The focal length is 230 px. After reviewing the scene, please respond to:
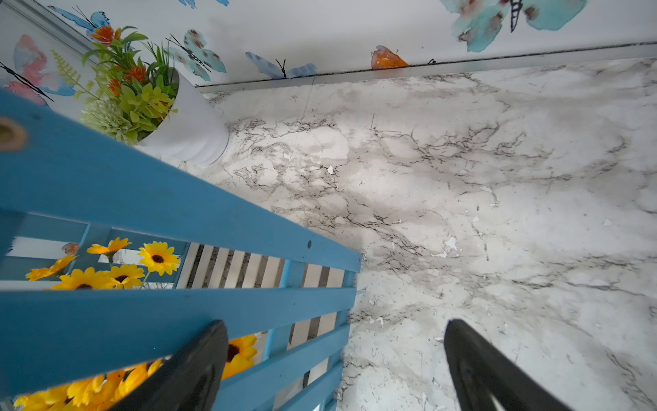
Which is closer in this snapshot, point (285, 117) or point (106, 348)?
point (106, 348)

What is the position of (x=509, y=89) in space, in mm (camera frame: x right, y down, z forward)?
(213, -126, 273)

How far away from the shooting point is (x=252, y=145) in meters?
0.412

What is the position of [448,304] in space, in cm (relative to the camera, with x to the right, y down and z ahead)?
(12.2, 9.6, 23.6)

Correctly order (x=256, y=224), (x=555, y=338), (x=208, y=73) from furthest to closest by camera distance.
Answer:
(x=208, y=73) > (x=555, y=338) > (x=256, y=224)

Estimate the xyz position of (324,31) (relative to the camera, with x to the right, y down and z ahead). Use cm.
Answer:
(-0.9, -24.0, 34.3)

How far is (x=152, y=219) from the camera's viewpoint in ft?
0.234

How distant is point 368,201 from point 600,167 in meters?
0.227

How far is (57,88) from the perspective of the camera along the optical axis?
0.516m

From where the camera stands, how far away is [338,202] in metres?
0.317

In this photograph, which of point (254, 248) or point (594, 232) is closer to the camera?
point (254, 248)

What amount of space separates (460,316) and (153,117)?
432 mm

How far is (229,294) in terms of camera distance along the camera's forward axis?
0.100 meters

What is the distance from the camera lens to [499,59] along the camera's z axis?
295 millimetres

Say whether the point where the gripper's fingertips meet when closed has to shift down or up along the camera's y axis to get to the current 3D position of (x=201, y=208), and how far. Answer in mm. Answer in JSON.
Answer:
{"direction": "up", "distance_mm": 49}

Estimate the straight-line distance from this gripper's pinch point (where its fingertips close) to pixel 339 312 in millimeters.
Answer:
166

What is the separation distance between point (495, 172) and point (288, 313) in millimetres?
255

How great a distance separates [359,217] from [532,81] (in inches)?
9.76

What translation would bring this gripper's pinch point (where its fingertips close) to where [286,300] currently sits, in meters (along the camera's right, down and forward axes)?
(-0.027, 0.004, 0.045)

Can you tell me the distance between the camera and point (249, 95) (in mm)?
455

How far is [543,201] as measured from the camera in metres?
0.230

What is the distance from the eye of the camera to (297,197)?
344 mm

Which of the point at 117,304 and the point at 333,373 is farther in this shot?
the point at 333,373

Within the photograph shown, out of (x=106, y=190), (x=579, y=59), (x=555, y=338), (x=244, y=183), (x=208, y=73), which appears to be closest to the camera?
(x=106, y=190)

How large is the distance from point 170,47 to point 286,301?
1.867ft

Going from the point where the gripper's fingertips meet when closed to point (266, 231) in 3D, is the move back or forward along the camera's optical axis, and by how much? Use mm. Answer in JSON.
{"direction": "forward", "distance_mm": 25}

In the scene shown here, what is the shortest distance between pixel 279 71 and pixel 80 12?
1.349 feet
